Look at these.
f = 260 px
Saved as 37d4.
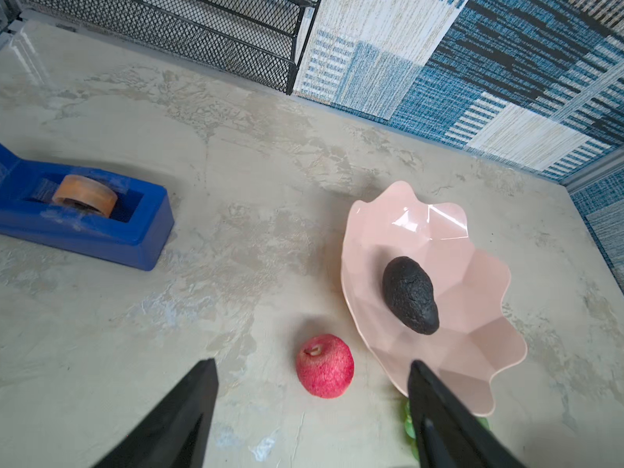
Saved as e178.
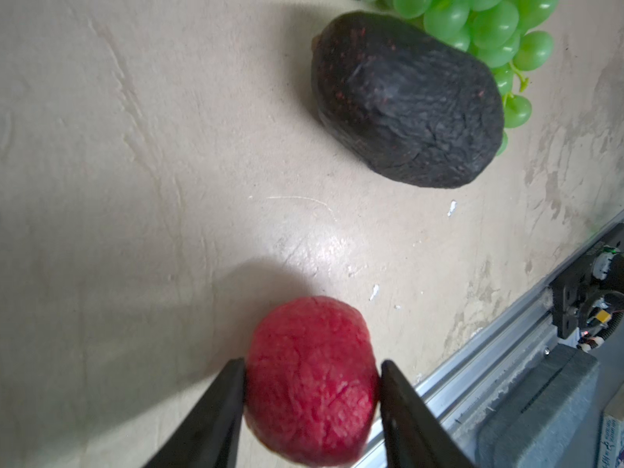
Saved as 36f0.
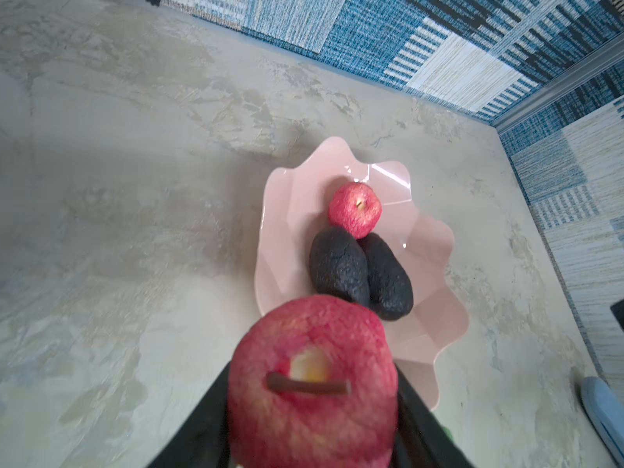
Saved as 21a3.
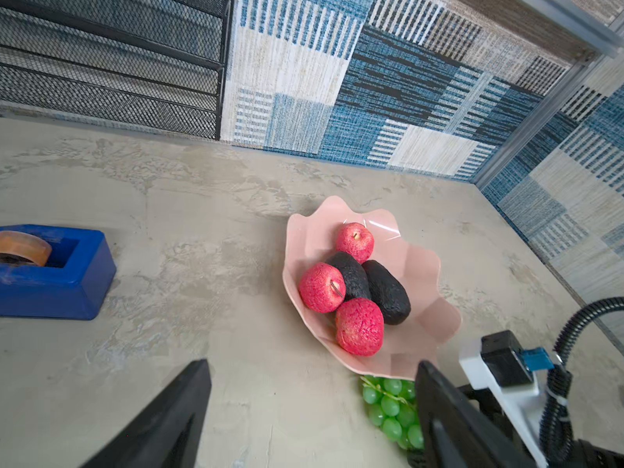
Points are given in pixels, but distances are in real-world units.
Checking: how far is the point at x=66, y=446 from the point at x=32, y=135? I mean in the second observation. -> approx. 10.2 centimeters
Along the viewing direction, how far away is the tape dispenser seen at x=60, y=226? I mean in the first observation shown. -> approx. 21.2 centimeters
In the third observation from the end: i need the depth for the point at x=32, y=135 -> approx. 7.9 centimeters
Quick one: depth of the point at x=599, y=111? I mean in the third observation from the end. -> approx. 27.4 centimeters
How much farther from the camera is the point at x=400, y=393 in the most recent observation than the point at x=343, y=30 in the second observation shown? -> 19.7 centimeters
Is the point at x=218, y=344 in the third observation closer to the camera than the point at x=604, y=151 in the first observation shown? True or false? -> true
